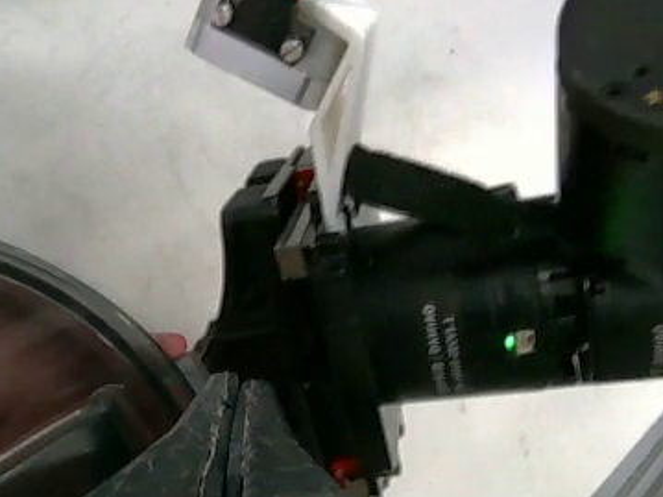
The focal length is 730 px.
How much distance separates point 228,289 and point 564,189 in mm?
93

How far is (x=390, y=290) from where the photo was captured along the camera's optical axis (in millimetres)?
202

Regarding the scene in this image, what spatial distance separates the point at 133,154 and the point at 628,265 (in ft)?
0.780

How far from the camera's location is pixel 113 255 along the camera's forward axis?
317 millimetres

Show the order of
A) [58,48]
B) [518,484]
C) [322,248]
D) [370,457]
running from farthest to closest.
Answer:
[518,484] > [58,48] > [370,457] > [322,248]

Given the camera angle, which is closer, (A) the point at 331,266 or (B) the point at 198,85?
(A) the point at 331,266

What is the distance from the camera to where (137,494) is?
0.082 m

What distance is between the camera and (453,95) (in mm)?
507

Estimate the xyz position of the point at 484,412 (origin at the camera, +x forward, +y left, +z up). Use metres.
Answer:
(0.426, -0.089, -0.096)

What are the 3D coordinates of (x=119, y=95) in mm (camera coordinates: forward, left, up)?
(346, 102, 73)

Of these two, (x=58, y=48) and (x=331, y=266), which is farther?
(x=58, y=48)

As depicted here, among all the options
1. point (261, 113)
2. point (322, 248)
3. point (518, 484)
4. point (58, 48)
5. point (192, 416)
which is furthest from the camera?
point (518, 484)

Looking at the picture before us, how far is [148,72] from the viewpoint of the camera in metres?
0.361

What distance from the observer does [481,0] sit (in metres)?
0.566

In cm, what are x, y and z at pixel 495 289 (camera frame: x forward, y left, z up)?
(19.5, -4.3, -1.1)

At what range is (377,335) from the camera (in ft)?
0.663

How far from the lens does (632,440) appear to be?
506mm

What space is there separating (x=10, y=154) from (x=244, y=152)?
121 millimetres

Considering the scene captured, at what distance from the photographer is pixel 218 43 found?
188mm

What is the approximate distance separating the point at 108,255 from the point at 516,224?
18.8 centimetres

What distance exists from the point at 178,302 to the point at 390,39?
247mm

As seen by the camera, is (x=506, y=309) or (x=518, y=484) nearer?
(x=506, y=309)

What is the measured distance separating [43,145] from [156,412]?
14.8 cm
